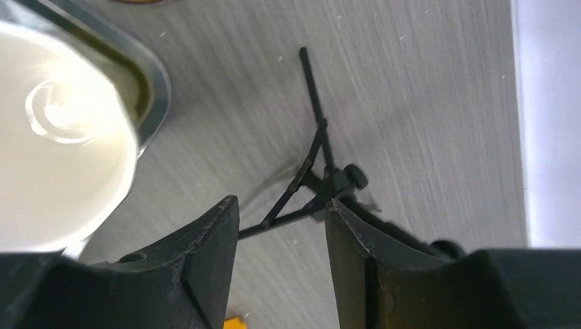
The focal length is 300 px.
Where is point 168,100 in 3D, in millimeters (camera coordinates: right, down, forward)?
(-84, -48, 209)

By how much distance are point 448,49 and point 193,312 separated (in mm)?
336

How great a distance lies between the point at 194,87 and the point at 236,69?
0.04 metres

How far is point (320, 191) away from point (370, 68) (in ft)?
0.43

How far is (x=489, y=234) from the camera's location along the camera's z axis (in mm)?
437

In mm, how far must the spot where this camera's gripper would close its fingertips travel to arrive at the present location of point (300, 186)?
119

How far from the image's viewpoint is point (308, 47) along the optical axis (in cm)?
24.5

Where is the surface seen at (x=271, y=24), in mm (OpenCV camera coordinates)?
(-12, -111, 228)

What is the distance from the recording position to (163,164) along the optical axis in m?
0.23

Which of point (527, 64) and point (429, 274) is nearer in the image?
point (429, 274)

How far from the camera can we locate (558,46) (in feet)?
1.05

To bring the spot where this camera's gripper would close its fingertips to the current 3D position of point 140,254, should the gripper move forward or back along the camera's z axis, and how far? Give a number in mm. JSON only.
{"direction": "back", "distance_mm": 72}

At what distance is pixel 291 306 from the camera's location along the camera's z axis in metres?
0.33

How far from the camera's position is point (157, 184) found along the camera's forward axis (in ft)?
0.76

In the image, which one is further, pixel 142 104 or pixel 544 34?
pixel 544 34

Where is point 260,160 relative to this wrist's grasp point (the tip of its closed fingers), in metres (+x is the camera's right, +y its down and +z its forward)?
(-0.020, -0.025, 0.109)

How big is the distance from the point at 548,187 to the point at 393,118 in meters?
0.30

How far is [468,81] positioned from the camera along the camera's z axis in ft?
1.07

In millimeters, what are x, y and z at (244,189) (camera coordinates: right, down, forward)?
(-37, 19, 262)

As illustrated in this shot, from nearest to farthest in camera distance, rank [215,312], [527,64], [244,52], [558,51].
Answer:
[215,312] < [244,52] < [558,51] < [527,64]

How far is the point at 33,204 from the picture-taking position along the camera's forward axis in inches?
4.68

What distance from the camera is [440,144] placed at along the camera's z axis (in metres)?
0.34

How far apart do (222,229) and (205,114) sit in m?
0.14

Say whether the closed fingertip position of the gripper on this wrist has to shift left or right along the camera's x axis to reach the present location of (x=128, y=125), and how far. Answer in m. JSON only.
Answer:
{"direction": "left", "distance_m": 0.057}

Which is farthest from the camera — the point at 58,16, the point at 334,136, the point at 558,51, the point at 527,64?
the point at 527,64

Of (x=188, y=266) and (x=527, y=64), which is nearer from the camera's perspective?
(x=188, y=266)

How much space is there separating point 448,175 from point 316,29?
24.4 centimetres
